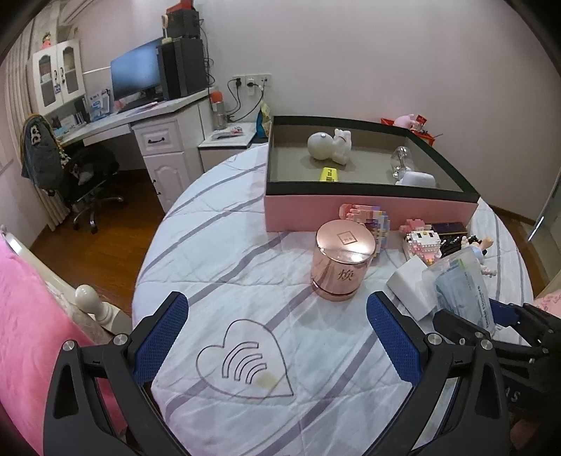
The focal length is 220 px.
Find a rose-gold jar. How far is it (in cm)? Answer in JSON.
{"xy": [342, 260], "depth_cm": 13.6}
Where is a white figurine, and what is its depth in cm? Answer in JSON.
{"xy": [330, 146], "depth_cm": 29.8}
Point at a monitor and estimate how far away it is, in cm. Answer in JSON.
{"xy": [135, 75], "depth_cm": 95.4}
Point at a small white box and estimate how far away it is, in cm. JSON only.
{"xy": [409, 281], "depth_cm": 15.1}
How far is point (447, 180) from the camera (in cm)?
24.7
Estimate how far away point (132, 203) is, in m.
1.459
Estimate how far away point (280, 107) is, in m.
1.233
